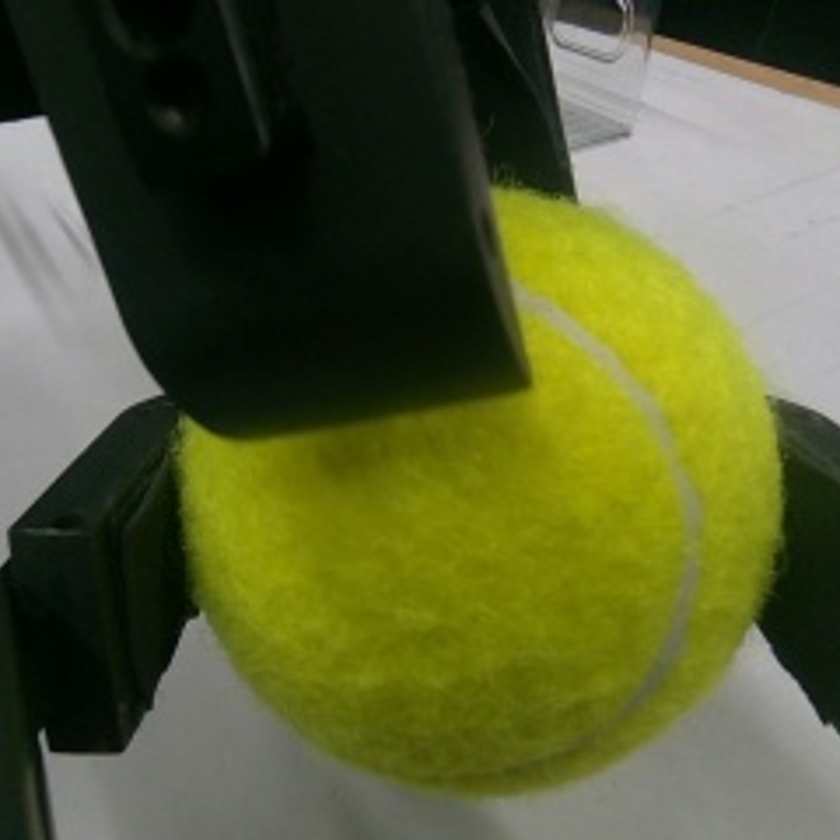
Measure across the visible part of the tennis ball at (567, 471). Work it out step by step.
Physical size ≈ 4.5 cm
Edge pixels: (263, 697), (741, 343)
Apparent size = √((741 - 263)² + (697 - 343)²) = 595 px
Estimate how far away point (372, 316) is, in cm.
4.2
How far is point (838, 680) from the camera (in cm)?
7.1
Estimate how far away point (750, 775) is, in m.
0.136
